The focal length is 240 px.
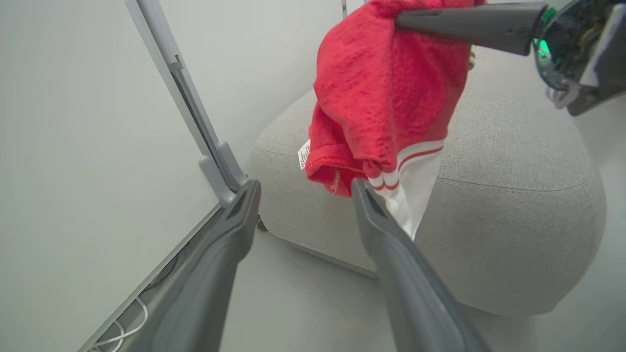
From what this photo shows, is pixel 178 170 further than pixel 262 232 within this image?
No

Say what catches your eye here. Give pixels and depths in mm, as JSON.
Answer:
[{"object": "seat", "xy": [513, 161], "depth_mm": 280}]

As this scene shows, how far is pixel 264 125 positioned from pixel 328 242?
579 millimetres

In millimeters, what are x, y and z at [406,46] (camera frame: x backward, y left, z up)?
(-160, -63, 83)

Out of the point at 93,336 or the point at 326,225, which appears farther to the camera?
the point at 93,336

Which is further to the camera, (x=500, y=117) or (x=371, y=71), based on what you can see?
(x=500, y=117)

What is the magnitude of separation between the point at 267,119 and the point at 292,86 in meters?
0.212

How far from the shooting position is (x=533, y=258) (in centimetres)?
26.9

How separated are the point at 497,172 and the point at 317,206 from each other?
25.7 centimetres

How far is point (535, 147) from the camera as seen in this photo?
0.286 m

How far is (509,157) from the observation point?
0.285 meters

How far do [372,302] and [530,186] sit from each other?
0.386 meters

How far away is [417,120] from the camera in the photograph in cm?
17.3

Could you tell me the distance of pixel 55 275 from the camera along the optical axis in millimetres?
420

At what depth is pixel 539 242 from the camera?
0.854ft

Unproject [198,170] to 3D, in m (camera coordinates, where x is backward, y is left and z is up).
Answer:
(-0.682, 0.327, -0.007)

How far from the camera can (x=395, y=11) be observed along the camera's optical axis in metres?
0.157

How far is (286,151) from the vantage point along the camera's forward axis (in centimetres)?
43.0
